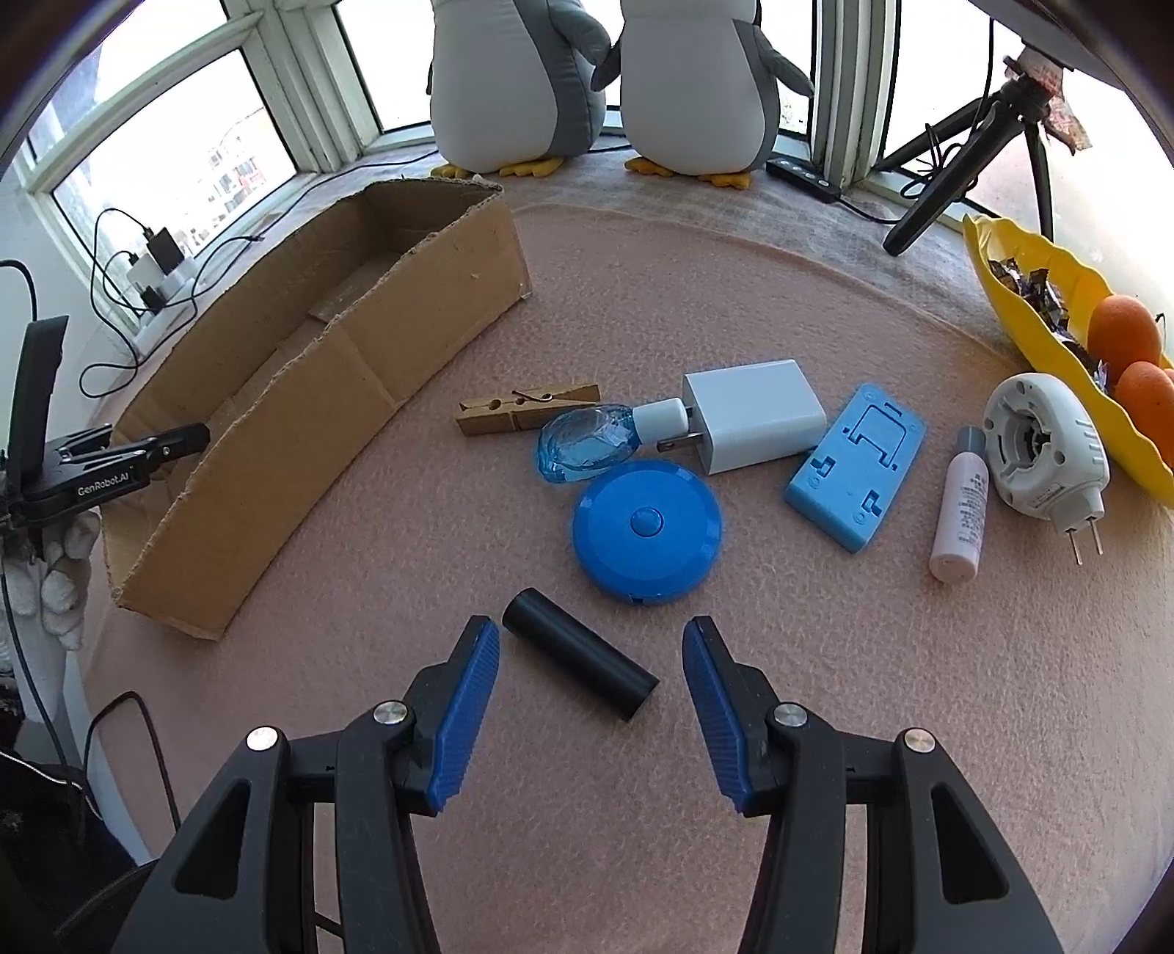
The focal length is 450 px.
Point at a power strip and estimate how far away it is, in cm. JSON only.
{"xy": [780, 166], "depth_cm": 27.0}
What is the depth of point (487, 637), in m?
0.103
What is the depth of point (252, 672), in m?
0.152
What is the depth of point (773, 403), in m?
0.149
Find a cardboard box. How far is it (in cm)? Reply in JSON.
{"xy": [320, 343], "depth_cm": 13.9}
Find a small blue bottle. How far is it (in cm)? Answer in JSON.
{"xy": [585, 442], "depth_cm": 15.5}
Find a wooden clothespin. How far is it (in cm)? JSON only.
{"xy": [527, 409], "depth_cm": 17.5}
